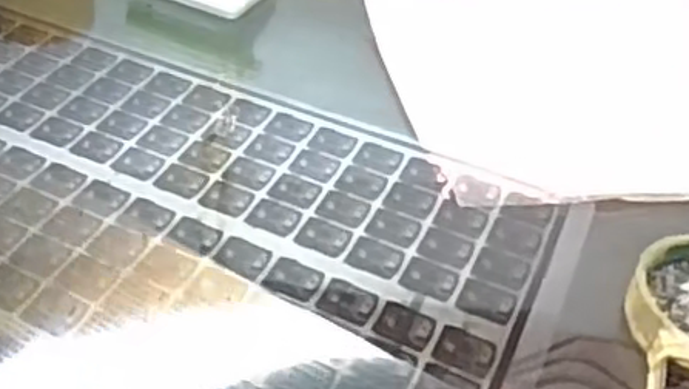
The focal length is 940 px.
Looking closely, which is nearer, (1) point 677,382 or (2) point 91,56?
(1) point 677,382

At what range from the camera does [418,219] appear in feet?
1.654

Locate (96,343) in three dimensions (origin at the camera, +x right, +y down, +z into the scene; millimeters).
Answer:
(-108, 65, 406)

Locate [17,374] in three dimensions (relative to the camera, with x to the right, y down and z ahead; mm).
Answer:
(-136, 76, 385)

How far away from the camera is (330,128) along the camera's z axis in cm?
56.1

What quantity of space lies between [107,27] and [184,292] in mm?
369

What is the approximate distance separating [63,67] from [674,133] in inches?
14.58

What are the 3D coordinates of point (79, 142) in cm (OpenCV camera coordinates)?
(-15.0, -2.9, 51.7)

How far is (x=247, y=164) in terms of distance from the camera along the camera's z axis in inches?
20.54

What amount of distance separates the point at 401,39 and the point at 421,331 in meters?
0.254

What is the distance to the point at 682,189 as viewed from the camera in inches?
22.04

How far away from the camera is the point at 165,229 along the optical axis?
469 mm

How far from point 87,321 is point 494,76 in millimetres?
322

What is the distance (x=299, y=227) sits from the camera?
48.7 cm

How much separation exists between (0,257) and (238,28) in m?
0.310

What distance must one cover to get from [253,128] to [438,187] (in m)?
0.110

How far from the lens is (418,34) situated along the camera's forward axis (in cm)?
64.0

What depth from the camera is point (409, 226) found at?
0.501 metres

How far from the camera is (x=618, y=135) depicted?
0.590 meters

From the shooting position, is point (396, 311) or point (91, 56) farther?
point (91, 56)
